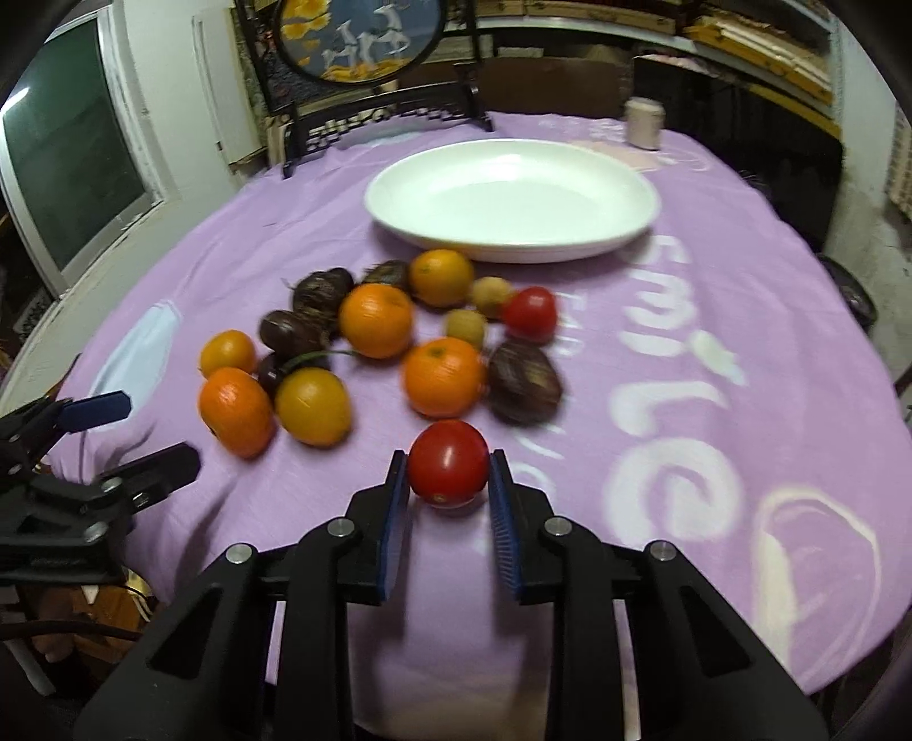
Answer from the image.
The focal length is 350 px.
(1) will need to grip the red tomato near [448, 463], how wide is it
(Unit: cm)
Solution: 2.7
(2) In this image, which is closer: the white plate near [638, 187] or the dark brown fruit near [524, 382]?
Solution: dark brown fruit
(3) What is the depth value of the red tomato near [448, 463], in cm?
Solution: 11.0
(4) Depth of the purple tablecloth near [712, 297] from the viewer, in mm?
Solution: 195
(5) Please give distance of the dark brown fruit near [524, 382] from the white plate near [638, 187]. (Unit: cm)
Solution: 24.9
